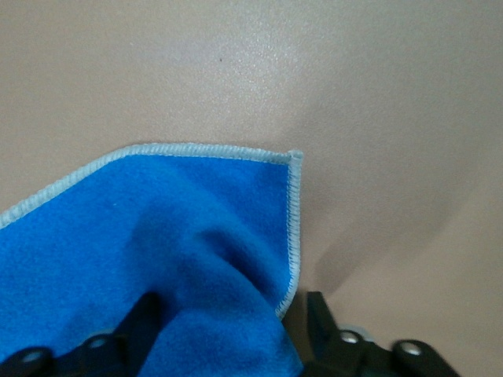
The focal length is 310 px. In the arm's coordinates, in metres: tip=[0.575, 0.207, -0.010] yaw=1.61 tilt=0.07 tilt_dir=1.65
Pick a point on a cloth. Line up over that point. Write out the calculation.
Cloth: at (189, 223)
Where the gripper would land: (233, 300)
Gap right in the picture ≈ -0.018 m
Gap up in the picture ≈ 0.049 m
Picture right, in the arm's axes = (cos(yaw), sin(yaw)) = (cos(1.61), sin(1.61)) = (-0.039, 0.999)
Picture up, in the arm's axes = (-sin(yaw), cos(yaw)) = (-0.999, -0.039)
Move = gap right · picture right + gap up · picture up = -0.018 · (-0.039, 0.999) + 0.049 · (-0.999, -0.039) = (-0.048, -0.020) m
Goal = tip + move = (0.575, 0.207) + (-0.048, -0.020) = (0.527, 0.187) m
Length of the move = √((-0.048)² + (-0.020)²) = 0.052 m
Lined up to begin with (within 0.02 m)? 0.052 ≥ 0.02, so no
